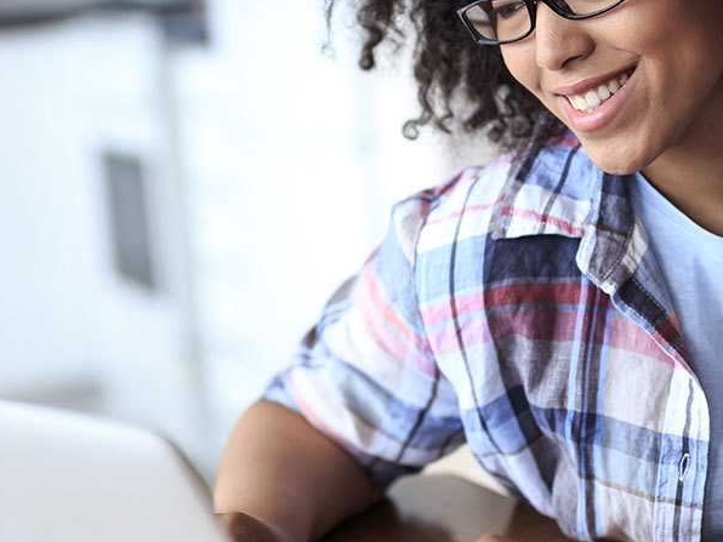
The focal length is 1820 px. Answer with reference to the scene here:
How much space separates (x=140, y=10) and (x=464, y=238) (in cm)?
274

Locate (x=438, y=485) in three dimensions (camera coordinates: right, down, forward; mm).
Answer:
(59, 164, 1394)

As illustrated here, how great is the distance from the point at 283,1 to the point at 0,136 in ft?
3.43

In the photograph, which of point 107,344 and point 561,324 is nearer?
point 561,324

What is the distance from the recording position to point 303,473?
4.27 ft

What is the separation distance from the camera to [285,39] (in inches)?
130

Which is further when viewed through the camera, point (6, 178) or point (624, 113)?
point (6, 178)

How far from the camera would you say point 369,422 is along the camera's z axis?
138 cm

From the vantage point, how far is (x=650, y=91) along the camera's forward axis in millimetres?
1208

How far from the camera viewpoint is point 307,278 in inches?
134

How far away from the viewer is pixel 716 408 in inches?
49.2

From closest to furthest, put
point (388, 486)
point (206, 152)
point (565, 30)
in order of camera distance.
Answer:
point (565, 30)
point (388, 486)
point (206, 152)

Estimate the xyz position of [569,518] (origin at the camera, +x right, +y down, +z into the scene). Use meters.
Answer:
(0.15, 0.18, 1.30)

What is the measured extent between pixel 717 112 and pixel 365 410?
0.34m

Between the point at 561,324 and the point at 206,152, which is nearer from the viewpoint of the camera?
the point at 561,324

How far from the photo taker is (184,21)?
149 inches

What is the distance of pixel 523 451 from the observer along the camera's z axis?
1313 millimetres

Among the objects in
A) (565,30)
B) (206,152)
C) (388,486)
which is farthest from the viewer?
(206,152)

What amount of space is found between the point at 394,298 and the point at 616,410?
200 mm

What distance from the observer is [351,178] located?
3.12 metres

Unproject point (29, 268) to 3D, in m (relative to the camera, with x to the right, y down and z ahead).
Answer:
(-0.76, -0.01, 4.18)

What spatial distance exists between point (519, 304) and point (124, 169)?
2.80m

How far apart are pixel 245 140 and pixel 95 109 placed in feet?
2.05
